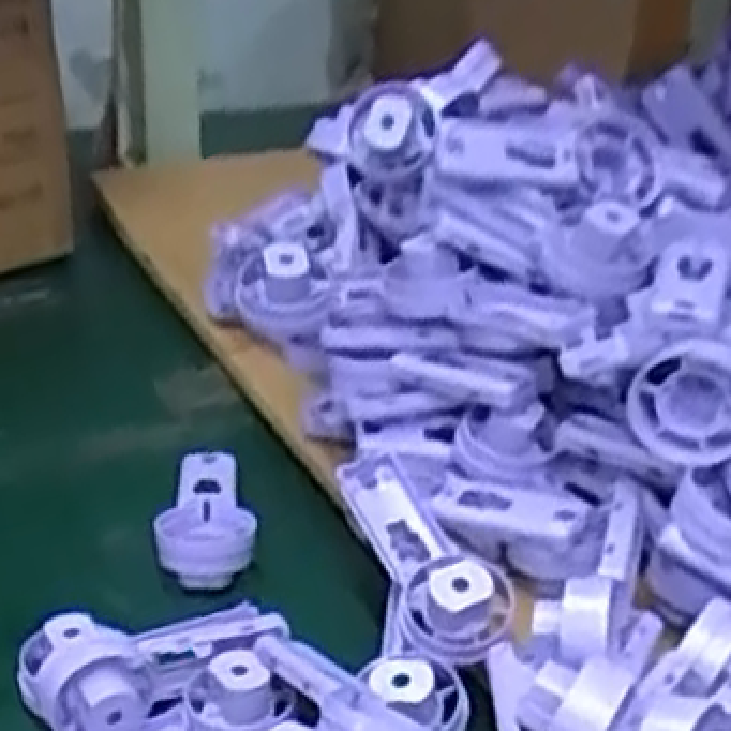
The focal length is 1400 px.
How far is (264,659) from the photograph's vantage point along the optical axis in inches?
18.86

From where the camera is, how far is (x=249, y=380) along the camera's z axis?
28.53 inches

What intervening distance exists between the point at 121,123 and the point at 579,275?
2.075ft

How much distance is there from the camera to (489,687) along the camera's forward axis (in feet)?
1.556

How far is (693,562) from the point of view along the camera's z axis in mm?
480

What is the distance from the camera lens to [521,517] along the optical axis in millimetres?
529

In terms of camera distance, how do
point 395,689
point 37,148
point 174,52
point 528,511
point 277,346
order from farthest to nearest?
point 174,52
point 37,148
point 277,346
point 528,511
point 395,689

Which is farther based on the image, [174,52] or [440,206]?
[174,52]

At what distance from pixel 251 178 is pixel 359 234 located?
29.4 centimetres

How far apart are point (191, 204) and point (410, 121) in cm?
33.6

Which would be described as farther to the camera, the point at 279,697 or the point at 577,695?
the point at 279,697

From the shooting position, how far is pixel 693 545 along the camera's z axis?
1.569ft

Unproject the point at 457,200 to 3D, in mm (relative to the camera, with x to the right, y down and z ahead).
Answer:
(37, -67, 592)

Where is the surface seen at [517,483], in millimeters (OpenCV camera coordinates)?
(59, 47, 558)

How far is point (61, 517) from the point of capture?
23.73 inches

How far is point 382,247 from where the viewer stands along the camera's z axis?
0.659 metres

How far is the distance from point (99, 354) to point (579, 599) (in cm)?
38.9

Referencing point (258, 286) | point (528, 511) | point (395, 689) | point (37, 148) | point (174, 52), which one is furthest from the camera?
point (174, 52)

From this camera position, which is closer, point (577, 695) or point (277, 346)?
point (577, 695)

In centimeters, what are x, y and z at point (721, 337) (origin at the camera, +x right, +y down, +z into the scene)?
(12.2, -0.9, 50.3)

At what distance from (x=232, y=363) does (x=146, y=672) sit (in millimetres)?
270

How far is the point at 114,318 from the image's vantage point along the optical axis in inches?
32.25

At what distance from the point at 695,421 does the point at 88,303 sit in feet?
1.459
